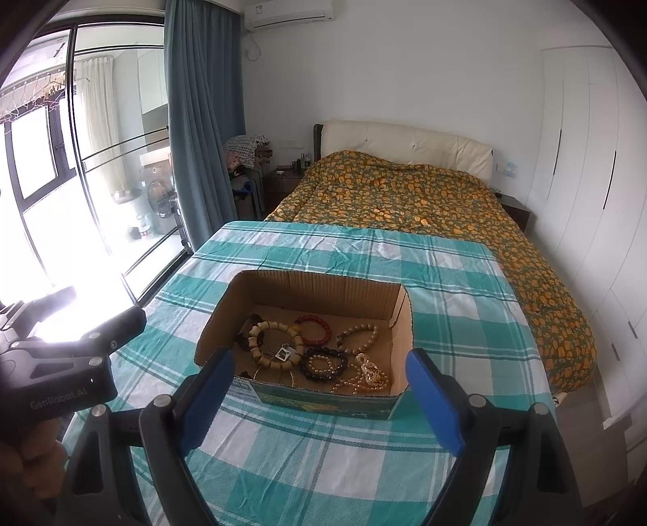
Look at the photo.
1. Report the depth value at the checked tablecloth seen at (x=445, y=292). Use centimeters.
50.6
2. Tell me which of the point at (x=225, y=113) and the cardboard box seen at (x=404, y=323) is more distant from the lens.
point at (x=225, y=113)
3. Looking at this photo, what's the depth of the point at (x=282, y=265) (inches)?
23.6
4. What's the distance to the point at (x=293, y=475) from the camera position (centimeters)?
24.8
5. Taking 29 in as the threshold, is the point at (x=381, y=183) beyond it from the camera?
Yes
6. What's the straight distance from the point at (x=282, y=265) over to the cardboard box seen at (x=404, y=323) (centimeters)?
33.8
